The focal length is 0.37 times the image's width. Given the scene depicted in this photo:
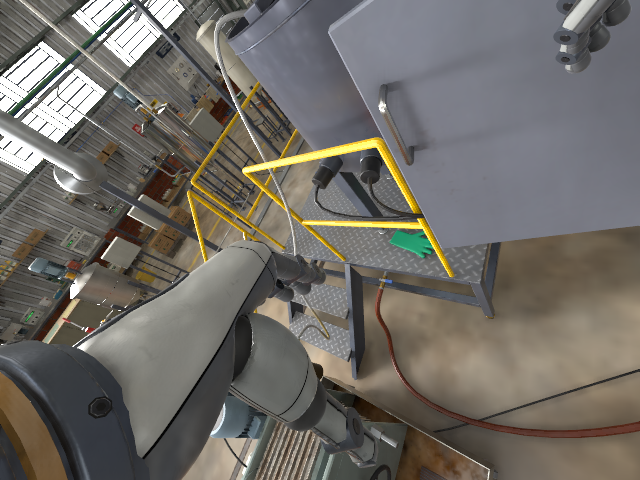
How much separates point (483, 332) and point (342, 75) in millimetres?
1701

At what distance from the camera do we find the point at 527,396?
1.390 metres

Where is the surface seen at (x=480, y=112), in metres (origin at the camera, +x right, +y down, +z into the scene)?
(0.235, -0.187, 0.377)

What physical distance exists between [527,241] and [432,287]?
693 mm

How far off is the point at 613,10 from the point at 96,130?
8.473m

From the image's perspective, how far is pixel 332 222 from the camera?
1.303m

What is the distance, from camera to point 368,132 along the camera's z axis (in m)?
0.929

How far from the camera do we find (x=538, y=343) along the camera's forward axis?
147.0cm

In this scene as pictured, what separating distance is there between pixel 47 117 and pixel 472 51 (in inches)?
330.65

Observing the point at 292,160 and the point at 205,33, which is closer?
the point at 292,160

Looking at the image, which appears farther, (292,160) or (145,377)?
(292,160)

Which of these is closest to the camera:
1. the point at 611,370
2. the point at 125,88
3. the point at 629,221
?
the point at 629,221

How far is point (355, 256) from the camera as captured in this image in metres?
1.745

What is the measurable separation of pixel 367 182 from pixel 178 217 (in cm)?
525.2

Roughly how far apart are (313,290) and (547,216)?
1.730 m

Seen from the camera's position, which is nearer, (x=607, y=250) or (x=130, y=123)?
(x=607, y=250)

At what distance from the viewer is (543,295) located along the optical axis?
1.564 meters

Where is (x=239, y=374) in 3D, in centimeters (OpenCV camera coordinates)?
(-2.8, 4.6, 8.8)

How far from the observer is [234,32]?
3.353 ft

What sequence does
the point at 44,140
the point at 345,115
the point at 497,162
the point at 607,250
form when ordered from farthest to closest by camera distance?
the point at 44,140 > the point at 607,250 > the point at 345,115 > the point at 497,162

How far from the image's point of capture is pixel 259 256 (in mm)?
126

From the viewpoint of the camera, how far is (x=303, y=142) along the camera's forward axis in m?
4.442

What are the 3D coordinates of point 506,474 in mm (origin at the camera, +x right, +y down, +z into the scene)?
(940, 1182, 1295)
